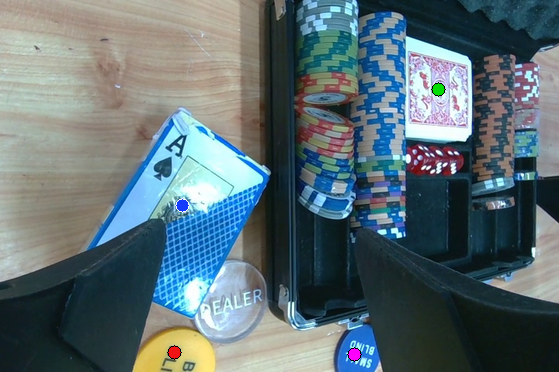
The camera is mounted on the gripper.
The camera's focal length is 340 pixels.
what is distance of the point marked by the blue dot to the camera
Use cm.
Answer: 17.1 cm
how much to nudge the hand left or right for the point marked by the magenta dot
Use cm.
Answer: 7.3 cm to the right
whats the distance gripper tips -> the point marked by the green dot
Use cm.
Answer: 20.2 cm
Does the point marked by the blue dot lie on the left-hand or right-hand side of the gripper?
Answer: Left
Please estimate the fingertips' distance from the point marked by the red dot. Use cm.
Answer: 9.6 cm
